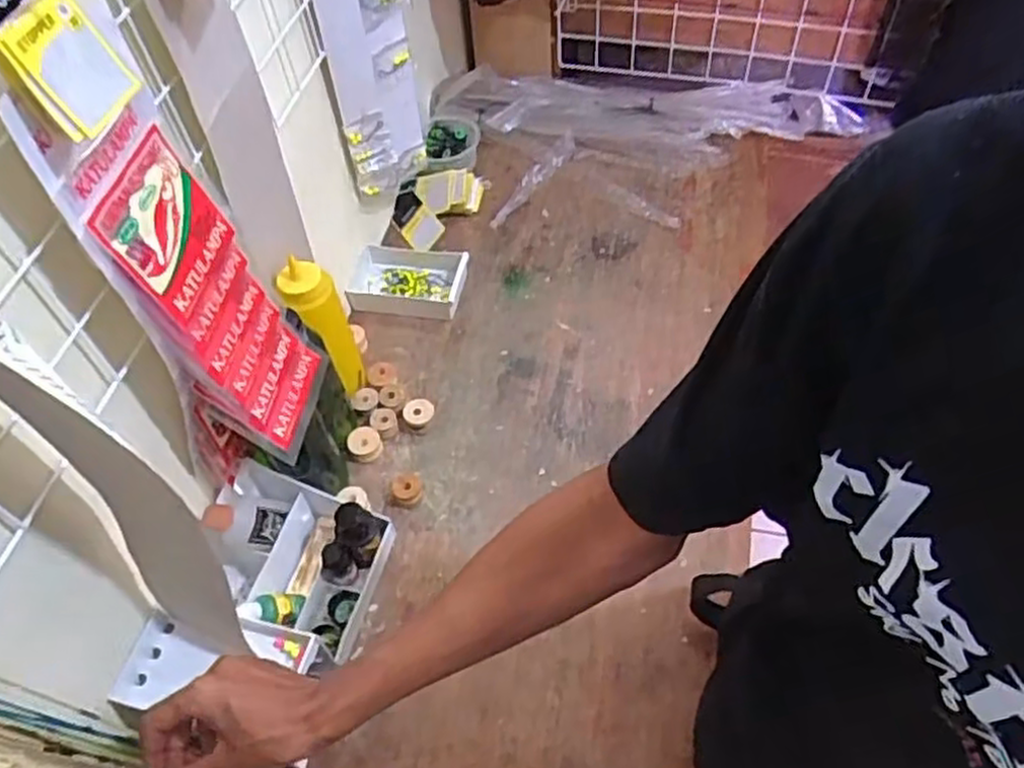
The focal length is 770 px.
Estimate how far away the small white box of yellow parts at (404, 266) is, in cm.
96.5
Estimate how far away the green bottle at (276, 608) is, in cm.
69.0
